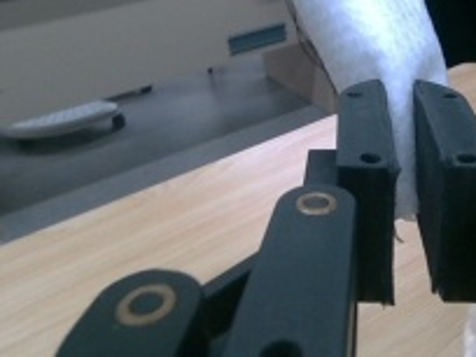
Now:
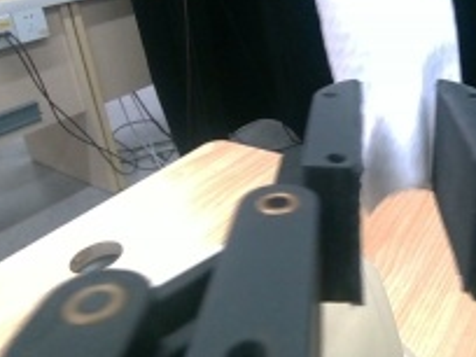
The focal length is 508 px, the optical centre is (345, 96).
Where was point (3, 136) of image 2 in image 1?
[257, 49]
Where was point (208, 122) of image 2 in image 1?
hidden
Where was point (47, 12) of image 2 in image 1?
out of view
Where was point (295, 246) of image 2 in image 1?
on the gripper
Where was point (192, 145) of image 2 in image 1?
hidden
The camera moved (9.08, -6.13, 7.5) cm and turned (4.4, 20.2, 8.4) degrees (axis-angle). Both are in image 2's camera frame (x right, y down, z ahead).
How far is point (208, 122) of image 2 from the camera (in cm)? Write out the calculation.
In image 1: hidden, so can't triangulate
Depth by eye ≈ 159.4 cm
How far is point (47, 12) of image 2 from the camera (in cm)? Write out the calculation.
In image 1: out of view, so can't triangulate
Depth by eye ≈ 145.4 cm
